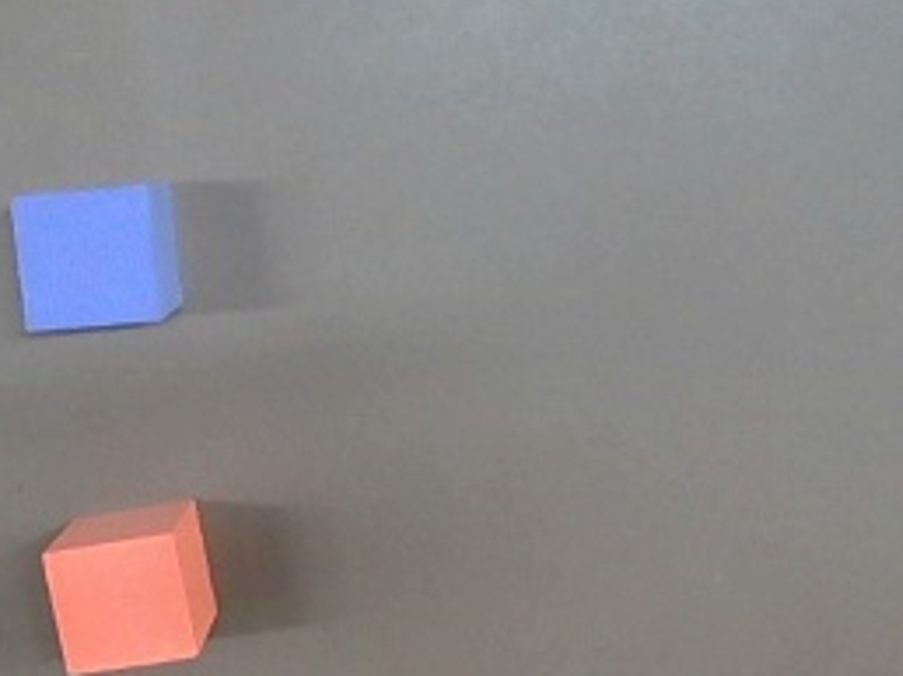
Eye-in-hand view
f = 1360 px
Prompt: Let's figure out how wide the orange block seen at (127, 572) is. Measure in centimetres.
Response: Something like 7.1 centimetres.

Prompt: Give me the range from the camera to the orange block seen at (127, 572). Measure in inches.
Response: Its depth is about 24.2 inches.

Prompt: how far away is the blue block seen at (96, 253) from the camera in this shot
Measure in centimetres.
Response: Close to 59.2 centimetres.

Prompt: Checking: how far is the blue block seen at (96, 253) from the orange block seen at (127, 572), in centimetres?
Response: About 14.5 centimetres apart.

